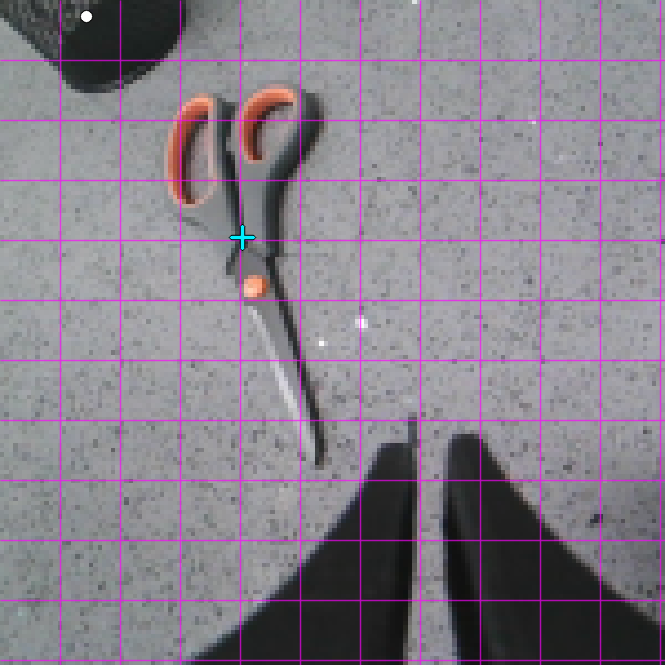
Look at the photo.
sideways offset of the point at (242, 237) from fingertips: 3.1 in to the left
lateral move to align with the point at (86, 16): 7.1 in to the left
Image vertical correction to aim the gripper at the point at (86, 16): up
